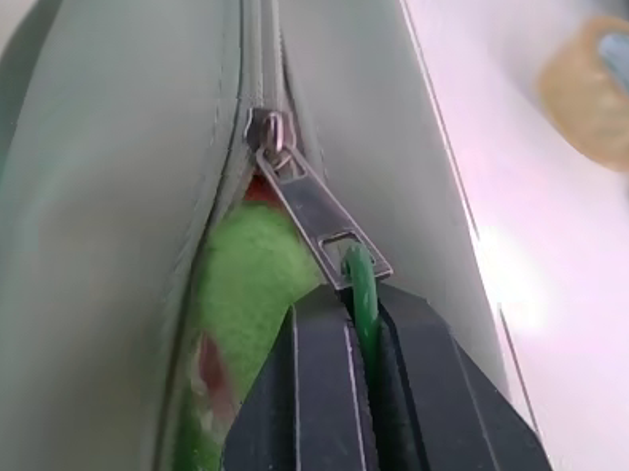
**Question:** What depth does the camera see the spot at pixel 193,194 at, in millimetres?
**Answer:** 109

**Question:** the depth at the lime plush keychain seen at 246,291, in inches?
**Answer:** 3.9

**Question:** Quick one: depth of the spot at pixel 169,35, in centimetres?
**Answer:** 11.8

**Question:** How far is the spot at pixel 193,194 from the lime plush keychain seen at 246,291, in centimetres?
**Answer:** 2.1

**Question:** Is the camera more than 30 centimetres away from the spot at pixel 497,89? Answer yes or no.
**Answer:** yes

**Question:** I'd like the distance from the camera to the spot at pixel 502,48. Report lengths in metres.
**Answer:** 0.463

